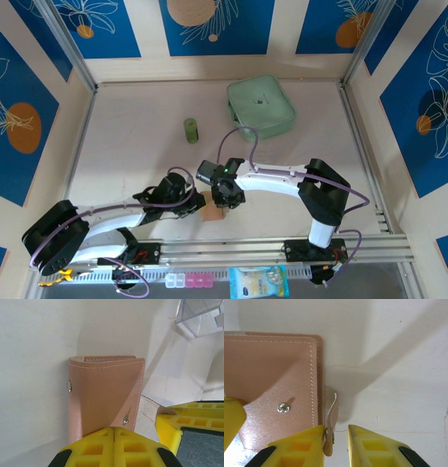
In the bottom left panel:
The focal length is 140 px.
Between point x=33, y=437 and point x=154, y=451, the object deeper in the scene is point x=33, y=437.
The Euclidean distance from point x=147, y=350 to the tan wallet located at x=105, y=394 measures 0.086 m.
The tan wallet located at x=105, y=394 and point x=147, y=350 differ in depth, and the closer of them is the tan wallet located at x=105, y=394.
From the camera's viewpoint, the closer of point x=83, y=418 and point x=175, y=368 is point x=83, y=418.
The distance from the camera to point x=61, y=399 is 0.089 m.
Measured from the camera, point x=110, y=323 is 0.103 m away.
A straight line from point x=33, y=437 to point x=61, y=399 would be 0.027 m long.
